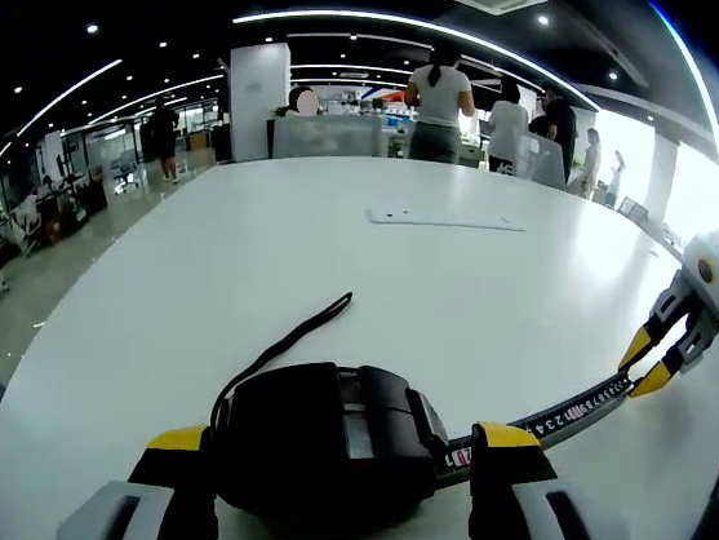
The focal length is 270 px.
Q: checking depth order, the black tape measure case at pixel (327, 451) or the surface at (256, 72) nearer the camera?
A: The black tape measure case at pixel (327, 451)
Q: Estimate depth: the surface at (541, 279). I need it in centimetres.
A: 28.9 cm
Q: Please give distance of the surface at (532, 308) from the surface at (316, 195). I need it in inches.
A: 15.2 in
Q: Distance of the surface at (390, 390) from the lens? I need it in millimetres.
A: 77 mm
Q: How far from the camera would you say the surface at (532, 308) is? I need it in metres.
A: 0.241 m
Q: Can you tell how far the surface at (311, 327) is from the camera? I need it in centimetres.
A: 20.3 cm
